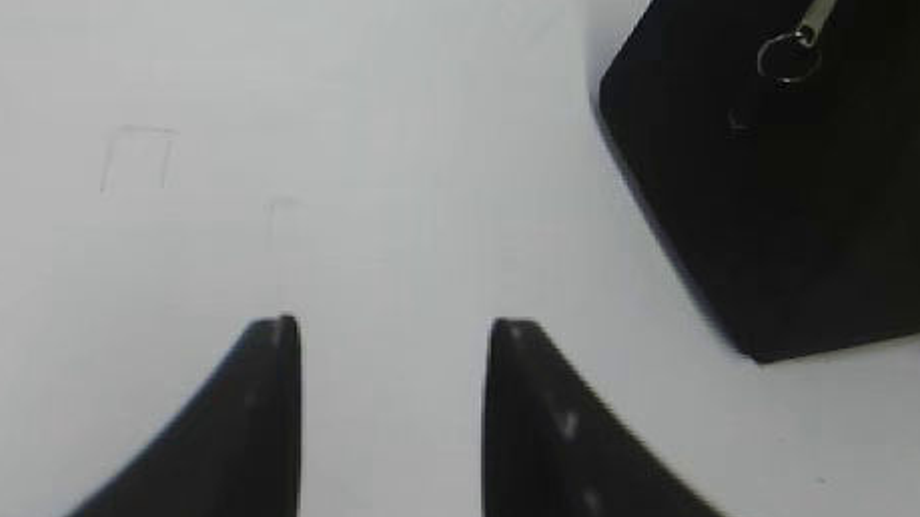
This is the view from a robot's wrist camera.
do i go right to grab the zipper seen at (832,3)? -> yep
If I'm looking through this camera, how far away is the black bag seen at (854,119)? -> 34.8 centimetres or so.
How far in the gripper's pointing direction does the zipper seen at (832,3) lie beyond the fingertips? -> 24.7 centimetres along the approach axis.
